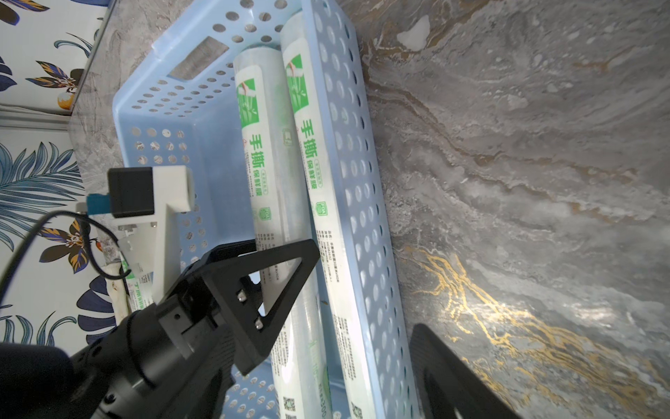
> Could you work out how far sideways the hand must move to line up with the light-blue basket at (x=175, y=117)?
Left: 18.3 cm.
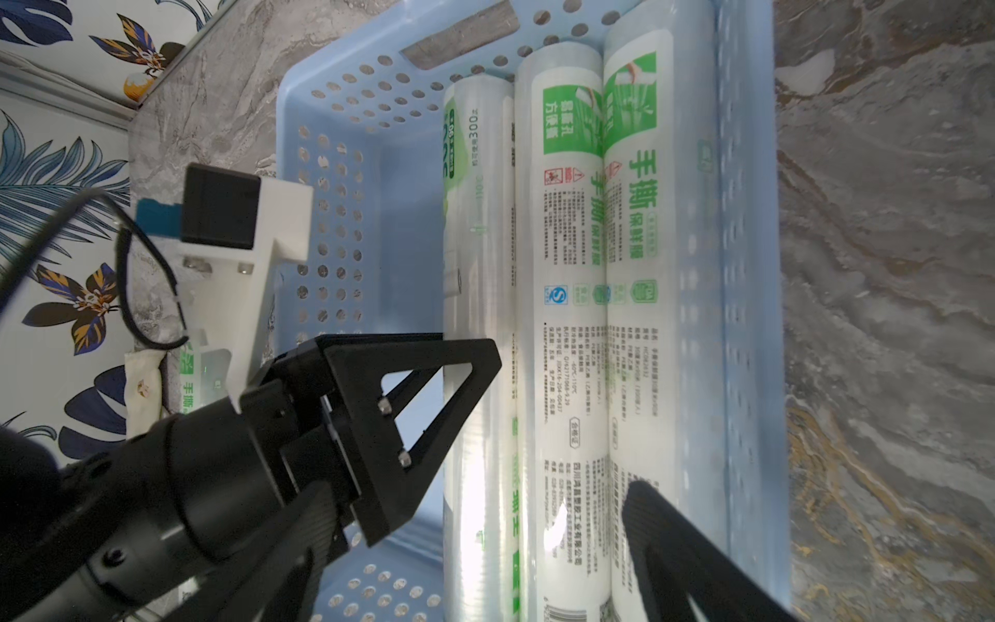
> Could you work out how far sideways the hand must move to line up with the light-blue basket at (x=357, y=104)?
Left: 9.0 cm.
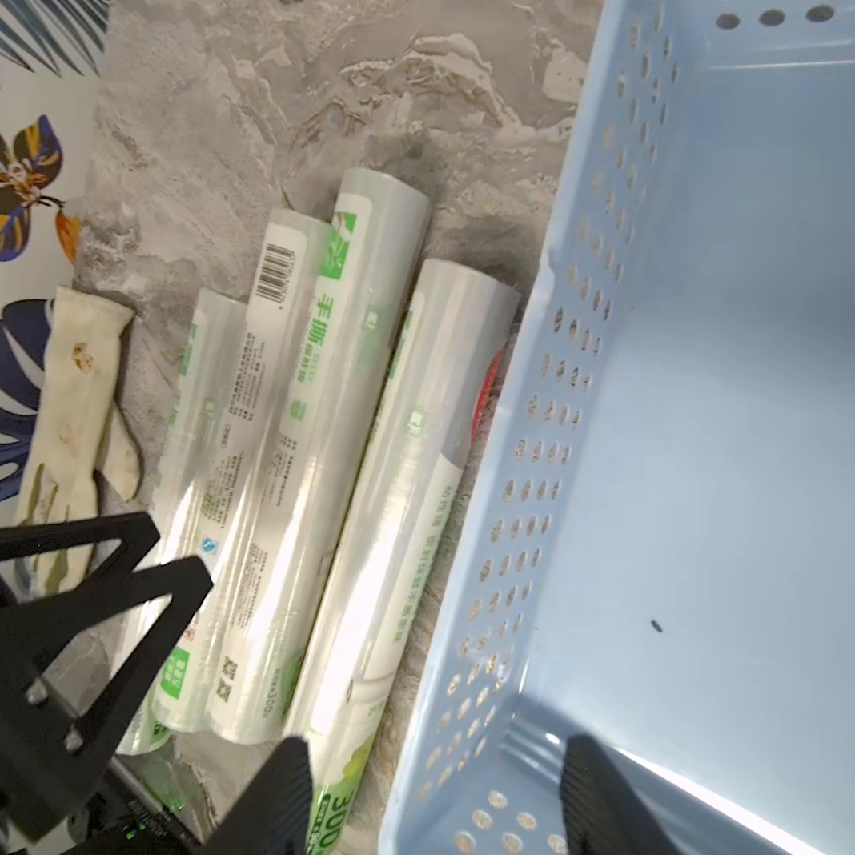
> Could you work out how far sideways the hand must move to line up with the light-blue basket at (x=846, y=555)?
Right: 14.8 cm.
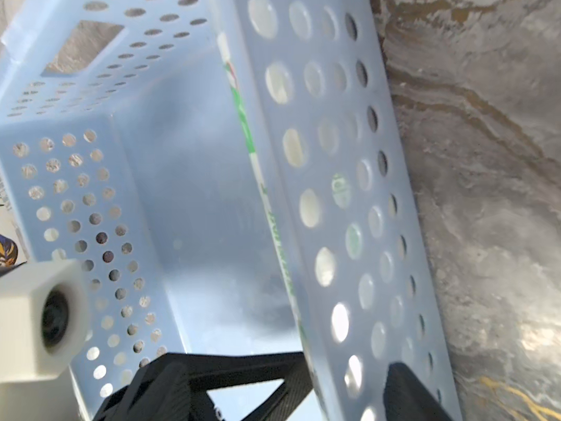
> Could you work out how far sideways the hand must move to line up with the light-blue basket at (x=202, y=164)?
Left: 5.8 cm.
